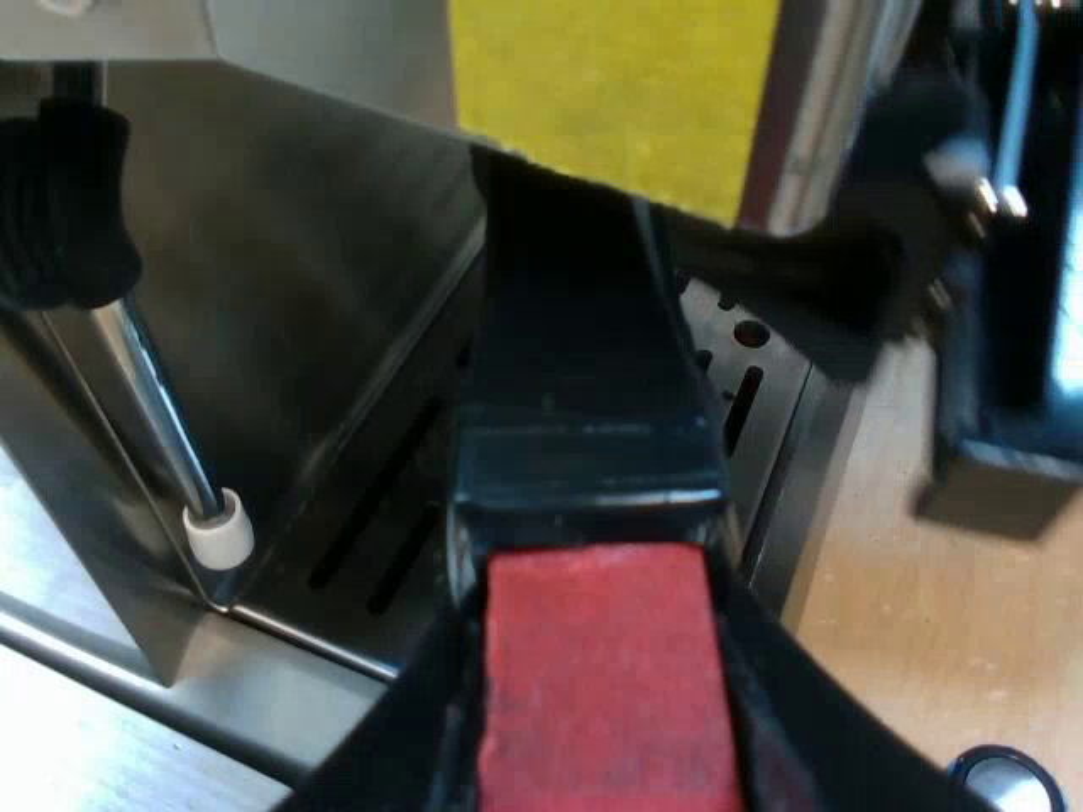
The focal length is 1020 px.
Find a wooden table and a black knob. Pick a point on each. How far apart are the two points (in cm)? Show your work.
Wooden table: at (914, 609), depth ~ 31.9 cm
Black knob: at (60, 195), depth ~ 14.4 cm
Offset in the image plane ~ 20.0 cm
Depth offset = 31.9 - 14.4 = 17.5 cm
Straight-line distance = sqrt(offset in the image plane**2 + depth offset**2) = sqrt(20.0**2 + 17.5**2) = 26.6 cm
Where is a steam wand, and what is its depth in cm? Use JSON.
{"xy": [170, 440], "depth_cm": 19.4}
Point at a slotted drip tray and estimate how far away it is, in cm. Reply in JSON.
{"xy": [390, 542], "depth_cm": 25.7}
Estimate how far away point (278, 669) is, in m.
0.237
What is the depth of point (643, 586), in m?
0.087
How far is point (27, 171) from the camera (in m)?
0.141
